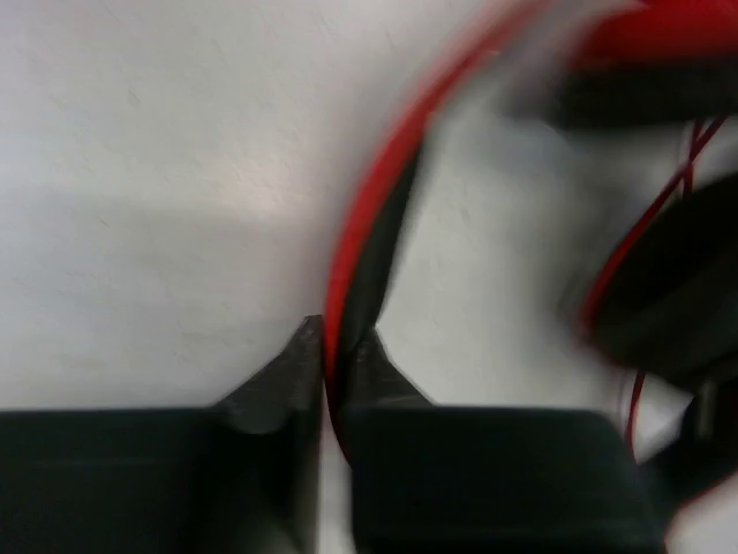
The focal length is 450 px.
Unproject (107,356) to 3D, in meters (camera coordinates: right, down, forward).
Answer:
(-0.080, 0.024, 0.142)

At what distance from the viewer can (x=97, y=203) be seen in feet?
0.449

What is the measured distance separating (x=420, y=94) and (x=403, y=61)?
0.040 feet

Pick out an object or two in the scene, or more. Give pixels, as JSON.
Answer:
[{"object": "thin red-and-black headband", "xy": [367, 219]}]

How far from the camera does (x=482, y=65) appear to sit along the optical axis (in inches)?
6.49

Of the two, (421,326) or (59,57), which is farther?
(421,326)

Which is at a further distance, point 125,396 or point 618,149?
point 618,149

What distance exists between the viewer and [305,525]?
0.079 meters

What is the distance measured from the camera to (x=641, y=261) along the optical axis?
0.158m

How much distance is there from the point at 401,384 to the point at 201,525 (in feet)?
0.185

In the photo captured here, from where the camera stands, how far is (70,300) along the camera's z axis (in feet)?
0.451

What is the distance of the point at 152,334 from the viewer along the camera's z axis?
145 millimetres

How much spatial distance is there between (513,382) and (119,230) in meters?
0.153

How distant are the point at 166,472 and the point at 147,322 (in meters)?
0.123

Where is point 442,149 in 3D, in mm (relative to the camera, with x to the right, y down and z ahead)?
(30, -48, 164)

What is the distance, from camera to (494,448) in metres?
0.033

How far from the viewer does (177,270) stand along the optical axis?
145 mm

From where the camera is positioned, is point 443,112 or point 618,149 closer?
point 443,112
